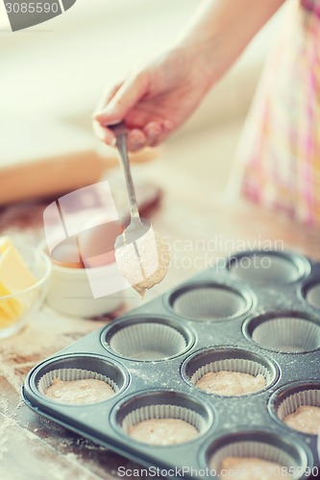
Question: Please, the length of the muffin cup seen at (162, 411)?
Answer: 74 millimeters

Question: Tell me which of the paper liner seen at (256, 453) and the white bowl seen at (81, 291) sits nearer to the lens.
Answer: the paper liner

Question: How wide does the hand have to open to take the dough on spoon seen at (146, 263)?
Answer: 45 millimeters

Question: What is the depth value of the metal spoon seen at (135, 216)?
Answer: 938 millimeters

